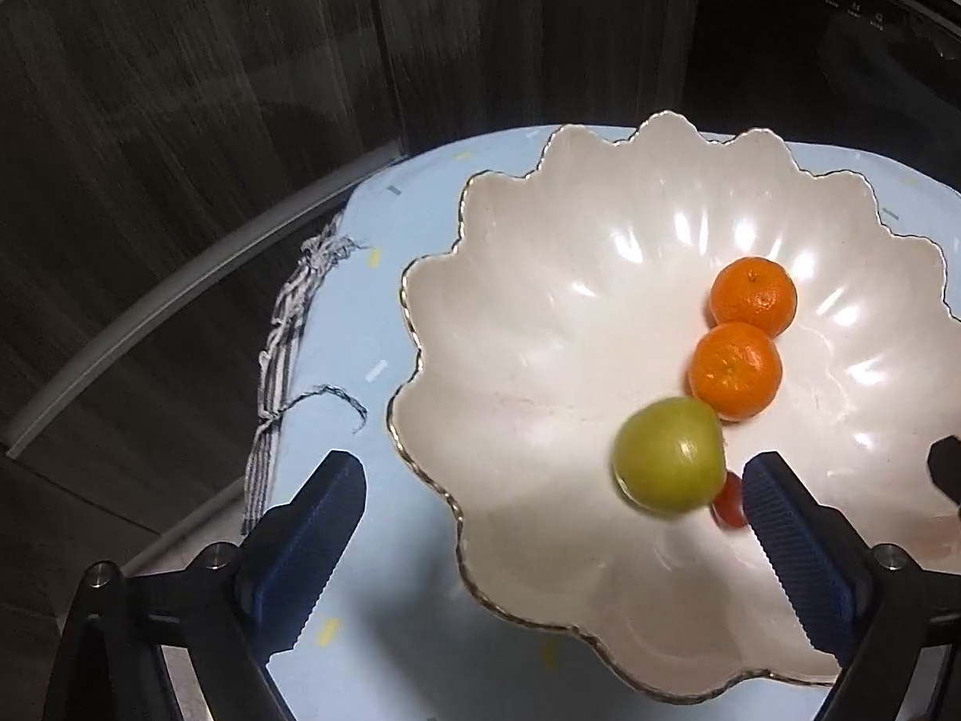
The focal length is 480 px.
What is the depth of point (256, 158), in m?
0.342
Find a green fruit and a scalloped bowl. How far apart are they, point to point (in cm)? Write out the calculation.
Green fruit: at (667, 453), depth ≈ 16.6 cm
Scalloped bowl: at (559, 290), depth ≈ 25.1 cm
Offset in the image plane ≈ 7.4 cm
Depth offset = 25.1 - 16.6 = 8.5 cm
Straight-line distance = sqrt(offset in the image plane^2 + depth offset^2) = sqrt(7.4^2 + 8.5^2) = 11.3 cm
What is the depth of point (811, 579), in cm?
7.1
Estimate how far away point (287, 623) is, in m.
0.063
